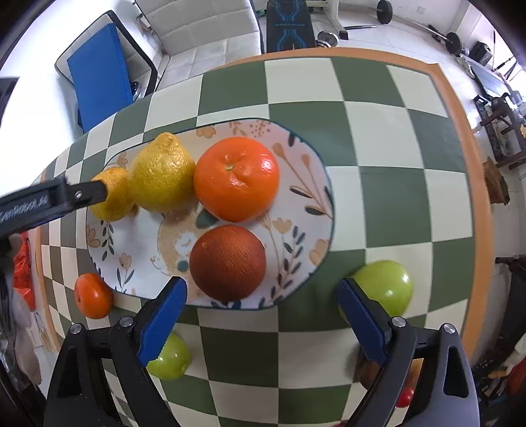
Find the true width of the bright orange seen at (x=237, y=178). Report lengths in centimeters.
roughly 6.0 centimeters
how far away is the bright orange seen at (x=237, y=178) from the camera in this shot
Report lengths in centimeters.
roughly 12.3 centimeters
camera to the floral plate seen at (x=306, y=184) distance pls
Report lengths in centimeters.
roughly 15.5 centimeters
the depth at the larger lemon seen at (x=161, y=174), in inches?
roughly 5.2 inches
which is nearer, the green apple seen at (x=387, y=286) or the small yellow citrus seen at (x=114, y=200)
the green apple
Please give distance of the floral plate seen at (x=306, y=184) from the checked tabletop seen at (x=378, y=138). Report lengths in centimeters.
roughly 9.5 centimeters
